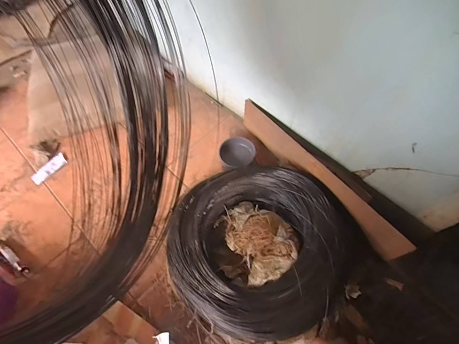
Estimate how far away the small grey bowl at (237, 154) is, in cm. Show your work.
Edge pixels: (218, 152), (256, 152)
Physical size ~ 10.0 cm
Size in the image = 256 - 218 = 38 px
Focal length ~ 270 px
Depth = focal length * physical size / size in the image = 270 * 10.0 / 38 = 71.1 cm
